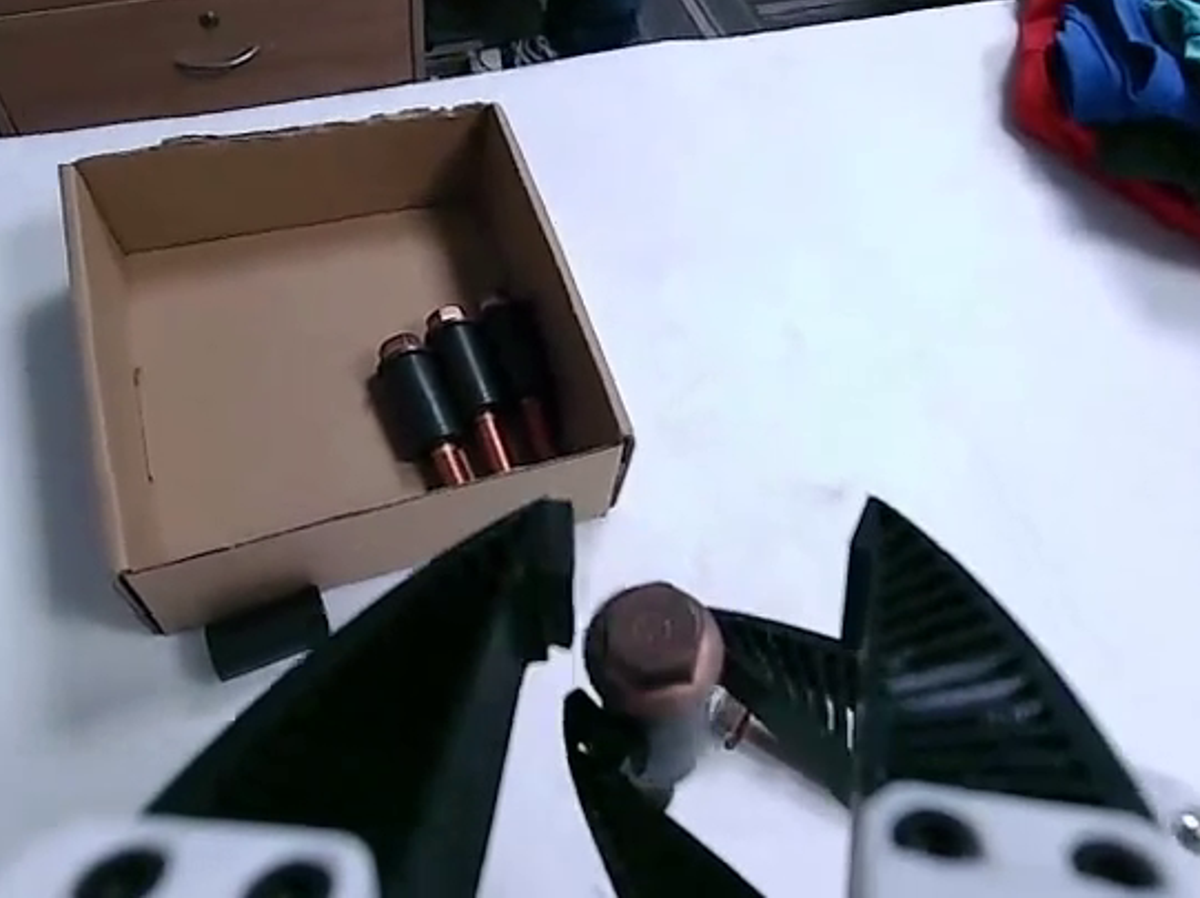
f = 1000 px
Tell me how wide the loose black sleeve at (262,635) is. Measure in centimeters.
~1.7 centimeters
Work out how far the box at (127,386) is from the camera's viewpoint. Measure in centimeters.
~33.8 centimeters
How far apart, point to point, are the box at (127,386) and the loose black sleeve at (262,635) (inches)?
~4.0 inches
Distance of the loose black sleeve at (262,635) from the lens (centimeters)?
~29.9 centimeters
